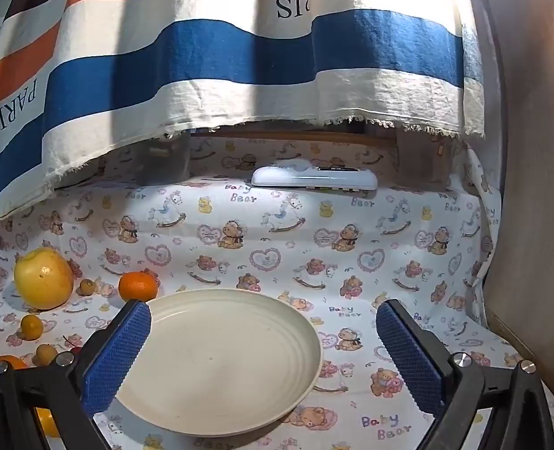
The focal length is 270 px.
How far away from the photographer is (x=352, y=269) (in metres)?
0.327

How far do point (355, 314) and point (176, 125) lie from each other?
0.928ft

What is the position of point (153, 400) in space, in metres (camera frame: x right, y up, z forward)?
(-0.095, -0.138, 0.164)

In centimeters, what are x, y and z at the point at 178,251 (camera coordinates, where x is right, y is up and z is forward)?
(-11.7, -3.2, 30.8)

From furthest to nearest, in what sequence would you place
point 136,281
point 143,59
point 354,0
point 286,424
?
point 136,281, point 143,59, point 354,0, point 286,424

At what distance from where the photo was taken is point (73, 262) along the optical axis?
31.2 cm

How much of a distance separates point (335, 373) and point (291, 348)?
0.050 m

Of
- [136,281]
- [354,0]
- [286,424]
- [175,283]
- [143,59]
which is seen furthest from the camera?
[175,283]

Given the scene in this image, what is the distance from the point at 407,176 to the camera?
1.088 ft

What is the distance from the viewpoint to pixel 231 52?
0.755 feet

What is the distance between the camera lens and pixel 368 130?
1.673ft

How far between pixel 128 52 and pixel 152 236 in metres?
0.219

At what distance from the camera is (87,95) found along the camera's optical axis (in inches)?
7.81

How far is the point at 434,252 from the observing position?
309 mm

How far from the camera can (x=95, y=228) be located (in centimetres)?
29.7

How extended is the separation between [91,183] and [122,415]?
0.335 m

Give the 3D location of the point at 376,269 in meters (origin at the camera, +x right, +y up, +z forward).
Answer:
(0.127, -0.057, 0.327)

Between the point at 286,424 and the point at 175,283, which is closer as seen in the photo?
the point at 286,424

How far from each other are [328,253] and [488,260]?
235mm

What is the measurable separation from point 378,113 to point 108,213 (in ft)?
1.051

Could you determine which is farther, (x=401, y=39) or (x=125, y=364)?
(x=401, y=39)

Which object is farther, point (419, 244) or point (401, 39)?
point (419, 244)

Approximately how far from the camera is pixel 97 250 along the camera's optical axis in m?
0.307
